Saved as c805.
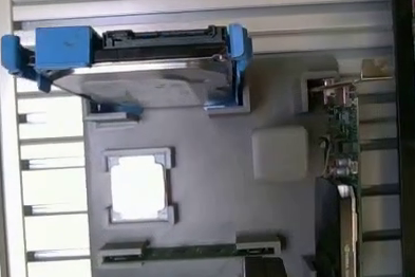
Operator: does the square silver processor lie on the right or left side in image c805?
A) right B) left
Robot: B)
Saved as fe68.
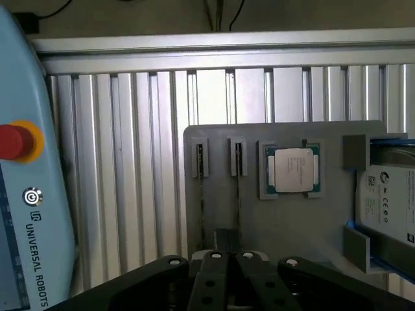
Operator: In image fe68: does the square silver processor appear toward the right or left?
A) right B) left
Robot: A)
